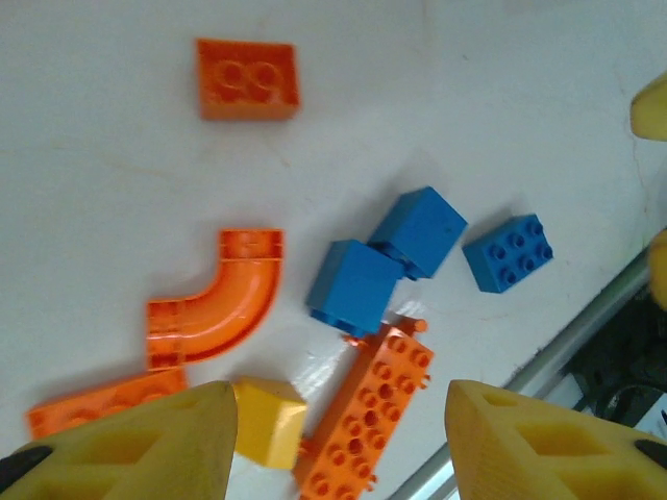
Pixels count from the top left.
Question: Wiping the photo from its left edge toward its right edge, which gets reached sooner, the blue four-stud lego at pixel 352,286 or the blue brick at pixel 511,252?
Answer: The blue four-stud lego.

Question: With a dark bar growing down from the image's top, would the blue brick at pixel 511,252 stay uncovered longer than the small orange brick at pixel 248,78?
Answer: Yes.

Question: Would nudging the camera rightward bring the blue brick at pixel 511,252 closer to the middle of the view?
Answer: Yes.

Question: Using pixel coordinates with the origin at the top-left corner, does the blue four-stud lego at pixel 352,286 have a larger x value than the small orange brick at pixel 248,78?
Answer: Yes.

